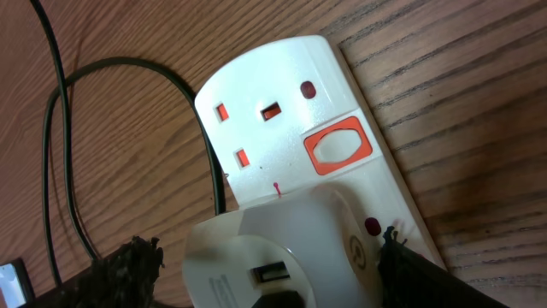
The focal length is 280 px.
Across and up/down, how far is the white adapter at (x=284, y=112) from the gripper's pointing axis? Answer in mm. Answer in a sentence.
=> The sideways and vertical offset from the gripper's axis to the white adapter at (x=284, y=112) is 5 millimetres right and 40 millimetres up.
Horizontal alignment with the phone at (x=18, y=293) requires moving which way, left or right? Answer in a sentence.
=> Measured against the claw, the phone at (x=18, y=293) lies left.
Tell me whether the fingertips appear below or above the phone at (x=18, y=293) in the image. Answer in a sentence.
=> In the image, the fingertips are above the phone at (x=18, y=293).
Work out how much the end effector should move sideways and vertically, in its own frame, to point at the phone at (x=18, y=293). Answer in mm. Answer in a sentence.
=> The in-plane displacement from the gripper axis to the phone at (x=18, y=293) amounts to 303 millimetres left and 219 millimetres down.
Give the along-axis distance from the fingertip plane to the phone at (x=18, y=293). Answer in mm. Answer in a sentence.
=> The forward distance from the fingertips along the tool axis to the phone at (x=18, y=293) is 156 millimetres.
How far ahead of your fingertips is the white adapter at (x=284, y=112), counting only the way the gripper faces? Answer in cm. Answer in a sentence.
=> The along-axis distance from the fingertips to the white adapter at (x=284, y=112) works out to 3.4 centimetres.
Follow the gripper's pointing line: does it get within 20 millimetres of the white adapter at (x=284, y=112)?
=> no
